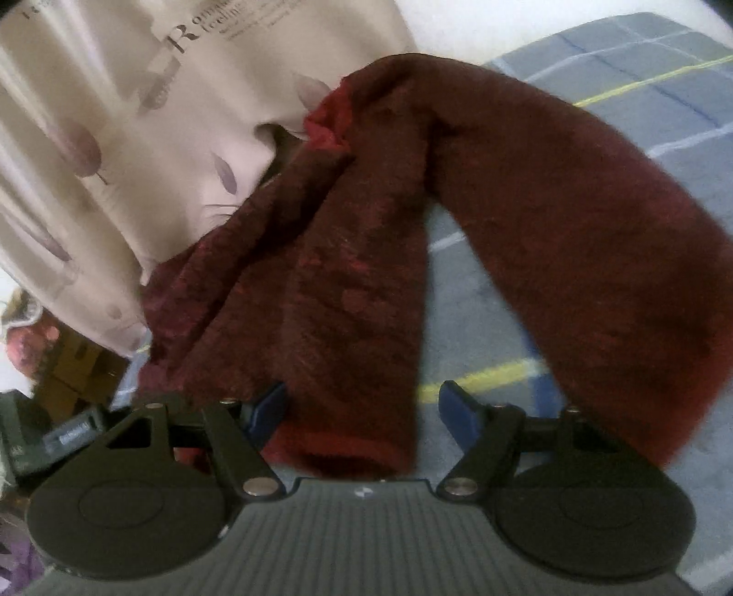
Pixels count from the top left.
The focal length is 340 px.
At what distance from the camera does the point at (323, 36) appear in cm? Round it. Answer: Estimated at 37 cm.
Checking: how far is the point at (314, 85) from my camera right now in cm? Round it. Answer: 42 cm from the camera.
State how much farther from the camera the point at (254, 32) is than the point at (596, 105). Use cm. Round it. Answer: That's about 17 cm.
The point at (188, 62) — depth in cm? Round it. Answer: 34 cm.
Which is the more faraway one, the point at (112, 289) or the point at (155, 90)? Answer: I think the point at (112, 289).
If I drew a straight line from the point at (596, 105) to the point at (323, 36), how long would it be in cm? Round it. Answer: That's roughly 37 cm.
